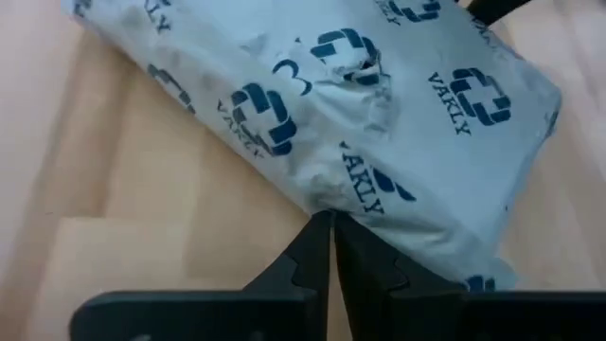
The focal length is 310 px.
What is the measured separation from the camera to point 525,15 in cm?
22.0

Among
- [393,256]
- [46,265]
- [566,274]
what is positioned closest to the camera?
[393,256]

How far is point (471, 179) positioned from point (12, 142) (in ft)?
0.529

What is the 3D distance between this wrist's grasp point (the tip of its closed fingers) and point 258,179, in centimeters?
3.8

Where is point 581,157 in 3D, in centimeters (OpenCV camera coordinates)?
(15.8, -0.9, 17.4)

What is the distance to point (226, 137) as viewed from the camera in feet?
0.366

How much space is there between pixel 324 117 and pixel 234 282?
0.066 m

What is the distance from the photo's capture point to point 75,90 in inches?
4.95

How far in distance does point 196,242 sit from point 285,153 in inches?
1.86

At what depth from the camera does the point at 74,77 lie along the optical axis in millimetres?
128

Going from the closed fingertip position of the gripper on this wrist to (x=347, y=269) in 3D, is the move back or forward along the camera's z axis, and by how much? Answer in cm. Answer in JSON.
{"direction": "back", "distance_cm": 2.5}

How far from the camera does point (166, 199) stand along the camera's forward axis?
11.6cm

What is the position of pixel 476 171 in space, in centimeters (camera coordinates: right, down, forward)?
(5.4, -0.1, 9.5)

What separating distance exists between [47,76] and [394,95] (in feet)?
0.456

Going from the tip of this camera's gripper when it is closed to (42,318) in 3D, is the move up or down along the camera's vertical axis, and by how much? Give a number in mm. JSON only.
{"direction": "down", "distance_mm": 25}

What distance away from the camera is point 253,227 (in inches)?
4.66

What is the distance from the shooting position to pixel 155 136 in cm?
12.5

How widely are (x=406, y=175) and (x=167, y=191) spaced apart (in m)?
0.087

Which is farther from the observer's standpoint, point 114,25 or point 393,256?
point 114,25

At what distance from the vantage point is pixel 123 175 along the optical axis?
0.116 metres

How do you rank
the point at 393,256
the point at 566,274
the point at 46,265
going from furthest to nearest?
the point at 566,274 → the point at 46,265 → the point at 393,256

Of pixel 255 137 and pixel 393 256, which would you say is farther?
pixel 255 137

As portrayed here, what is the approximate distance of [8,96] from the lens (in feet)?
0.392

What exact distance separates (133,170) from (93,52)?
0.204ft

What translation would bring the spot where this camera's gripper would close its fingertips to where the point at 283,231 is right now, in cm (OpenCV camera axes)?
(-1.9, 0.4, 1.1)

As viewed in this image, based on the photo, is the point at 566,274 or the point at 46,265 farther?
the point at 566,274

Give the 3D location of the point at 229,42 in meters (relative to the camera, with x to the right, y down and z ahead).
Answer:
(-0.025, -0.042, 0.098)
